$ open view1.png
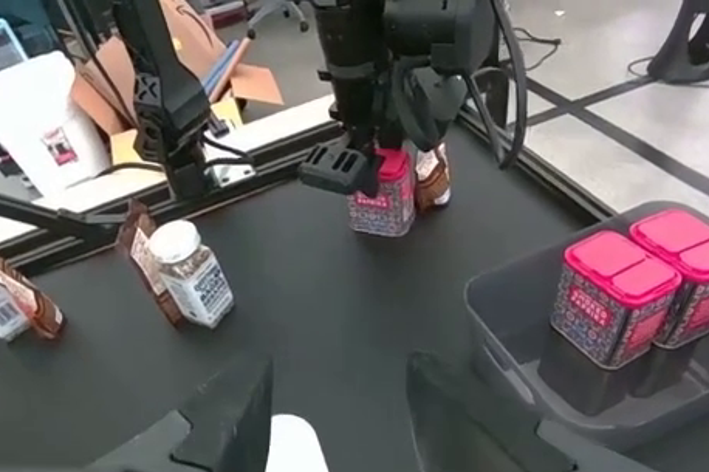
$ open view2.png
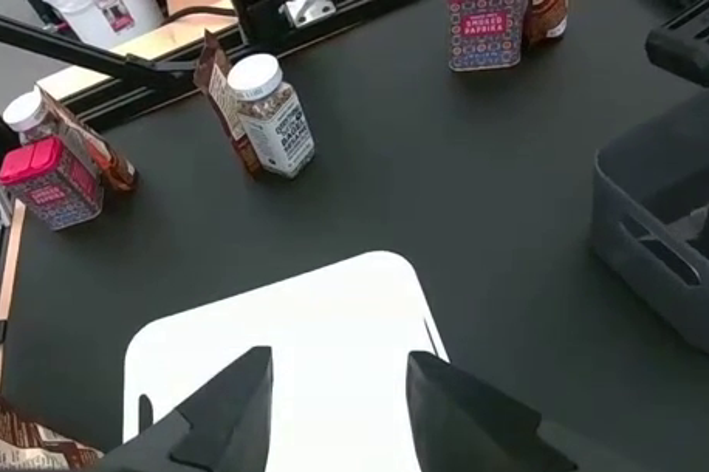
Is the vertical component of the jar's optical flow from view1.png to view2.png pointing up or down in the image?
up

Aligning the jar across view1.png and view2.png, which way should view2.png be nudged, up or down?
down

